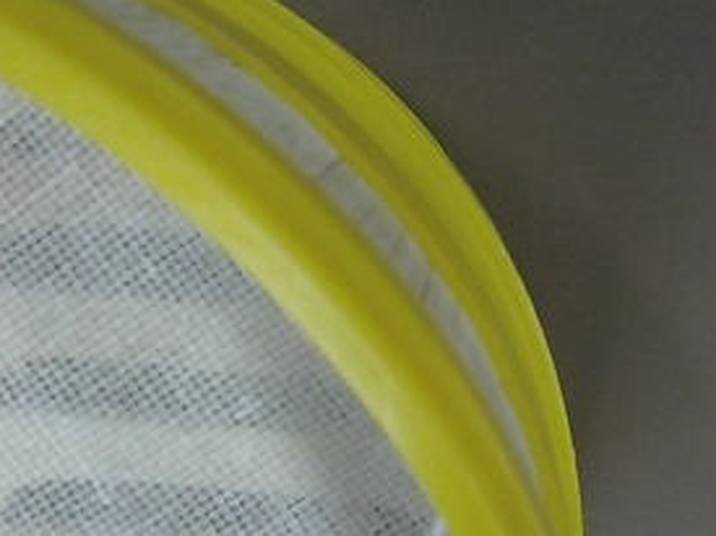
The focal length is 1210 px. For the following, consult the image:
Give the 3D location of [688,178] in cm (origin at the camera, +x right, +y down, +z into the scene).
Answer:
(6.8, -1.9, 24.7)

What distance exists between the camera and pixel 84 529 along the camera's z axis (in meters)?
0.16

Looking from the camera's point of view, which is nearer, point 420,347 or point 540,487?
point 420,347

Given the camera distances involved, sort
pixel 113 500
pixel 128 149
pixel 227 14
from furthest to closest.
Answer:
pixel 227 14, pixel 113 500, pixel 128 149

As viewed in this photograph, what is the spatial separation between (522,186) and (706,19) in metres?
0.05

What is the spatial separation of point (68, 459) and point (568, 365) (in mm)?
124

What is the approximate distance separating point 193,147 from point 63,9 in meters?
0.02

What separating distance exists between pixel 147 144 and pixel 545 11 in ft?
0.49

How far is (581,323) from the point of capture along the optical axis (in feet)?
0.83

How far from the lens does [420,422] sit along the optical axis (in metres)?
0.12

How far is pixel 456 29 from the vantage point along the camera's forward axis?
24.6 centimetres

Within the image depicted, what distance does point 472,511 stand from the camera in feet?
0.38

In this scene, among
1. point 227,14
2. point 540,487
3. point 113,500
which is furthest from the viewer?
point 227,14

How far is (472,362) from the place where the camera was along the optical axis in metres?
0.13

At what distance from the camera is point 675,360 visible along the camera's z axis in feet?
0.83

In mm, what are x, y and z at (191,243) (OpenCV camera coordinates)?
(-20, -3, 148)

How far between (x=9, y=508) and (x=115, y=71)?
0.07 metres

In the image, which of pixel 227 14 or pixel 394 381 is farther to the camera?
pixel 227 14

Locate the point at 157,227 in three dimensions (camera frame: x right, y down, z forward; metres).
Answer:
(-0.024, -0.005, 0.148)

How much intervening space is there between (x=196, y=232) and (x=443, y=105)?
0.11 m

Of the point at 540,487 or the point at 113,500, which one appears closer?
the point at 540,487

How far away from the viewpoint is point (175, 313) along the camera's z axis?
0.499 feet

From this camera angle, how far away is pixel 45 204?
14.9cm
